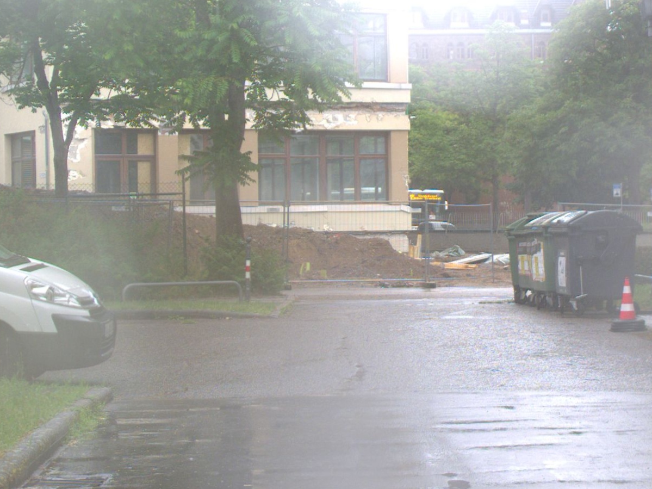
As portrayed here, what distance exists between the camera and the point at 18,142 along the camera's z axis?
64109 millimetres

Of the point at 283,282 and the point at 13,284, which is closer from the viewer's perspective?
the point at 13,284

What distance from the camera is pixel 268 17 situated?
30.9 metres

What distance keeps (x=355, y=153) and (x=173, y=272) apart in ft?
104

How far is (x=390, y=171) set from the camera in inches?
2557

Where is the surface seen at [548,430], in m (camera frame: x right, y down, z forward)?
(1.53, 1.27, 12.90)

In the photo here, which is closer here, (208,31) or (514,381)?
(514,381)

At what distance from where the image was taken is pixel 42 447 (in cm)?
1178

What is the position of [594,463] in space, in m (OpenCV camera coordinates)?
(1.64, 1.33, 11.47)

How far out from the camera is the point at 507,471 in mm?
11451

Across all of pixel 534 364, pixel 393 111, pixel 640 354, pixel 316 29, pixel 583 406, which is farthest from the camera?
pixel 393 111

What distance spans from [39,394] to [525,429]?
3.82m

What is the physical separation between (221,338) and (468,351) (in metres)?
3.55

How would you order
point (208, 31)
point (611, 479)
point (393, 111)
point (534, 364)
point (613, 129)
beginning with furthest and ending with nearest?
point (613, 129) → point (393, 111) → point (208, 31) → point (534, 364) → point (611, 479)

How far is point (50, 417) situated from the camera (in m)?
13.1

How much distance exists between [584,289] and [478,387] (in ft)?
31.9

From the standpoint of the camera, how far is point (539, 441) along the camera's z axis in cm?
1258

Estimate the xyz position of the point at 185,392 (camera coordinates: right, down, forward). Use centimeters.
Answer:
(-121, 127, 1604)

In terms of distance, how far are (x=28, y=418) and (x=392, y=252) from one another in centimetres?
4020

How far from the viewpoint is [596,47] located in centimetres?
7371

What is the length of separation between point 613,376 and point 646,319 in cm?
550

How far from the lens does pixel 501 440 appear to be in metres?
12.6

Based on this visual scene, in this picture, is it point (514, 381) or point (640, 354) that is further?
point (640, 354)
